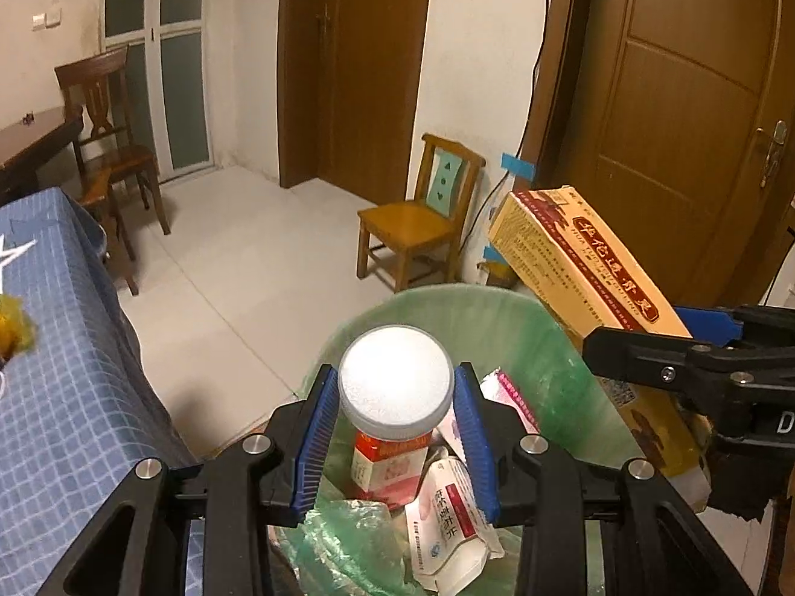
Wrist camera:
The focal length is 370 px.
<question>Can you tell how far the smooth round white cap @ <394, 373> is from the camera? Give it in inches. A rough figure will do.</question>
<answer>Close to 4 inches.</answer>
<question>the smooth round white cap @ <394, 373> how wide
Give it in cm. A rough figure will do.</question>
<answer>Around 3 centimeters, I'd say.</answer>
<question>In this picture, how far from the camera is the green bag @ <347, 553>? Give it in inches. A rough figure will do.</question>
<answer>Looks like 5 inches.</answer>
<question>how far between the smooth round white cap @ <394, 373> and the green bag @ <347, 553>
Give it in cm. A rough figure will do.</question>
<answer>My estimate is 10 centimeters.</answer>
